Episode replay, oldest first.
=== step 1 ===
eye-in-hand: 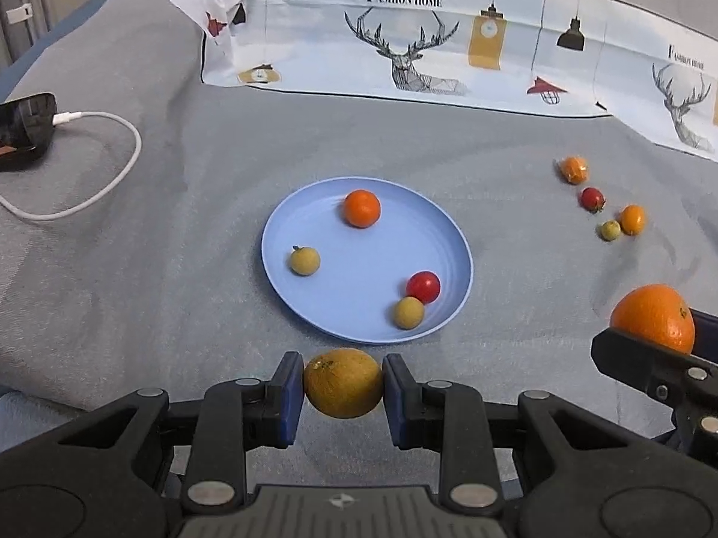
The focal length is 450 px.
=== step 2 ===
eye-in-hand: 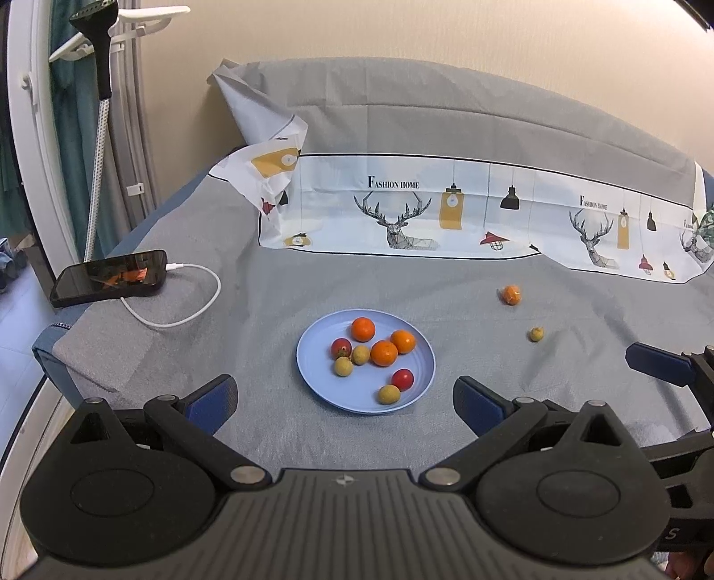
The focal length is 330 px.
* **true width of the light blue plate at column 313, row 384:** 19.7 cm
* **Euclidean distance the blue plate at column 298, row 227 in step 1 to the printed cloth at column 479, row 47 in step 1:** 51.1 cm
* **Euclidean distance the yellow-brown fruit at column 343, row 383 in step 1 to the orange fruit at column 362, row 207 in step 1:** 32.5 cm
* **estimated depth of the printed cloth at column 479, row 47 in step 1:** 70.0 cm
